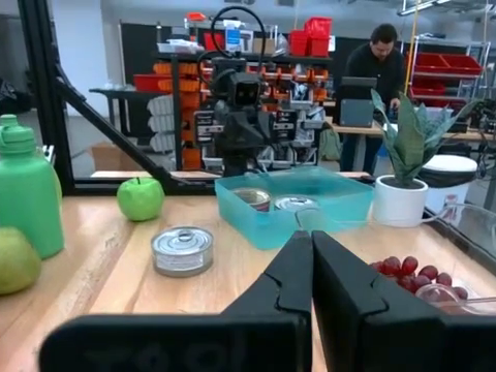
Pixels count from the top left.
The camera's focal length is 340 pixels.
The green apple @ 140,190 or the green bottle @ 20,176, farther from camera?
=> green apple
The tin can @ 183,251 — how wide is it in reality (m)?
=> 0.077
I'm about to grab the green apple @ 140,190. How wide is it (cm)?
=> 7.7
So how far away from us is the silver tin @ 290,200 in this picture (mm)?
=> 634
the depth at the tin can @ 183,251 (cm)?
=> 44.3
